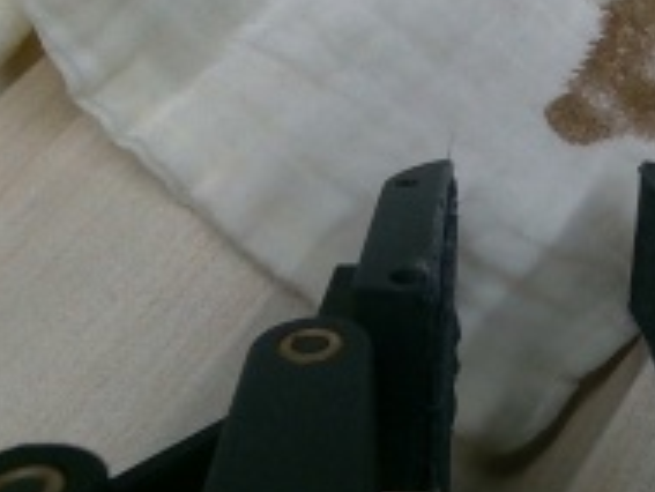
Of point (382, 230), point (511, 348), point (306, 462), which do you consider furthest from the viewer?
point (511, 348)

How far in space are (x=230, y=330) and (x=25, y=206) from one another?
0.038 meters

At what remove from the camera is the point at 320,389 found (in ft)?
0.211

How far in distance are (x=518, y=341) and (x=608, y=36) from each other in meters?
0.053

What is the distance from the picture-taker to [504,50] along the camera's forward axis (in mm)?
121

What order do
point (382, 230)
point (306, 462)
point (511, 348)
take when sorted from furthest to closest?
point (511, 348) → point (382, 230) → point (306, 462)

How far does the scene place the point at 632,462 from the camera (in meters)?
0.104

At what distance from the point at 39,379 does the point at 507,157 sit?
76mm

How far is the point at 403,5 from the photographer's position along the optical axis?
12.6 cm

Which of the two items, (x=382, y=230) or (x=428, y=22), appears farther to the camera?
(x=428, y=22)

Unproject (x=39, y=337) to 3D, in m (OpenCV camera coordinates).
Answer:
(-0.041, 0.013, 0.121)

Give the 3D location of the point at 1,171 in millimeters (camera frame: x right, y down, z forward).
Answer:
(-49, -12, 128)

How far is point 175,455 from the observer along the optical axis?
0.071 m

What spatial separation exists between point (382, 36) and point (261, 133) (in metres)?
0.026

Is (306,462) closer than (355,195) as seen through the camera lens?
Yes

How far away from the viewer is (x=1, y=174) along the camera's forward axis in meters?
0.128

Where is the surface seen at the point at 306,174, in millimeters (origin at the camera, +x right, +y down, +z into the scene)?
(-3, -11, 121)

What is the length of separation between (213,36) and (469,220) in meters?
0.053

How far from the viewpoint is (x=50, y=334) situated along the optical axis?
0.121 metres

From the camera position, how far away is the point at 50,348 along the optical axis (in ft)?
0.396

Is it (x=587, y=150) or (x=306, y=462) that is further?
(x=587, y=150)

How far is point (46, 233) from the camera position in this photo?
0.125 meters

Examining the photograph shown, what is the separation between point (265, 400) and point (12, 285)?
73 mm
